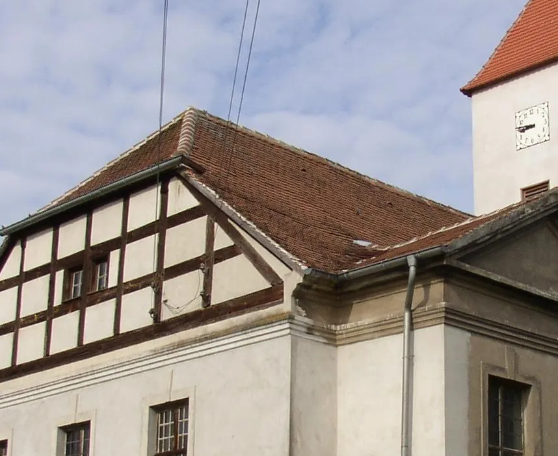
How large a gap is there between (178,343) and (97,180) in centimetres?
518

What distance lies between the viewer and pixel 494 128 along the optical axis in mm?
28482

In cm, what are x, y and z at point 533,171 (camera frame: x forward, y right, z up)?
(2748, 565, 125)

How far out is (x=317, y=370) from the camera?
1698 centimetres

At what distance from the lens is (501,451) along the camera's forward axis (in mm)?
16733

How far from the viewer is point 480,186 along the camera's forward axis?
2821 cm

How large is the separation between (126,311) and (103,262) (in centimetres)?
132

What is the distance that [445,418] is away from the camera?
15.8 m

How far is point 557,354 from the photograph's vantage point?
17.9 m

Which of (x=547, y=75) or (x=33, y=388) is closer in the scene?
(x=33, y=388)

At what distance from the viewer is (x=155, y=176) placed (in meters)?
19.7

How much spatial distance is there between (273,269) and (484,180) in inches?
472

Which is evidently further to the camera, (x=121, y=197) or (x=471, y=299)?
(x=121, y=197)

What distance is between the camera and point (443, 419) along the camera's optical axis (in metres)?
15.8

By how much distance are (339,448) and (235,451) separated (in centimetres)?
143

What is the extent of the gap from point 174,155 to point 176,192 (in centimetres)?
58

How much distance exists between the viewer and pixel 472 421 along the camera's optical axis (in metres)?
16.2

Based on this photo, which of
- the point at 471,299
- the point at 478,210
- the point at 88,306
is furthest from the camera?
the point at 478,210

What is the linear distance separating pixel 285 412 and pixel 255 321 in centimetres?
145

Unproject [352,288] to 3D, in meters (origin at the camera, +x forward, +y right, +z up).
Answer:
(17.19, 1.01, -0.84)

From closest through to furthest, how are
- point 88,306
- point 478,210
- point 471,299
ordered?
point 471,299 < point 88,306 < point 478,210

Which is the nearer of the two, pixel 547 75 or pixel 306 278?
pixel 306 278

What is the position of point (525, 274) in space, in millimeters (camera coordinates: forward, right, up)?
(17558, 3507, -658)
